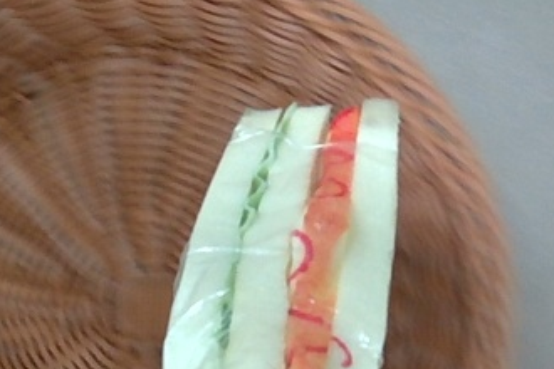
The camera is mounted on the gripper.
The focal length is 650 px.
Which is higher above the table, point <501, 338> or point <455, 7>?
point <501, 338>
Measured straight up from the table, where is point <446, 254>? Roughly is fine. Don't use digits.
four centimetres
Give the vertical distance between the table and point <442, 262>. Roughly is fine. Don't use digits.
four centimetres
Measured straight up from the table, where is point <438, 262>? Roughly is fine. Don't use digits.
three centimetres
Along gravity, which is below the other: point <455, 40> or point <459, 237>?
point <455, 40>
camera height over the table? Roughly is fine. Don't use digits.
twenty-eight centimetres
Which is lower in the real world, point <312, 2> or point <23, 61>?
point <23, 61>
